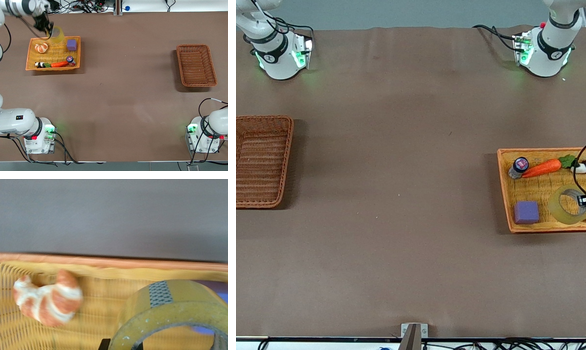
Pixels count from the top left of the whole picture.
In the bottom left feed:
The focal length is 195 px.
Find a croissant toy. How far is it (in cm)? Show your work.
Pixel: (49, 298)
Edge pixels: (16, 304), (82, 294)
Size in the image = √((82 − 16)² + (304 − 294)²) = 67 px
Actual size ≈ 9.7 cm
Depth = focal length × actual size / size in the image = 195 × 9.7 / 67 = 28.2 cm
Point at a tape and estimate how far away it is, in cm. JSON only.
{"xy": [192, 313], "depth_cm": 11.9}
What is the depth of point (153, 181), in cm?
27.3
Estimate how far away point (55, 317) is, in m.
0.277
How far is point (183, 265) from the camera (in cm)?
24.2
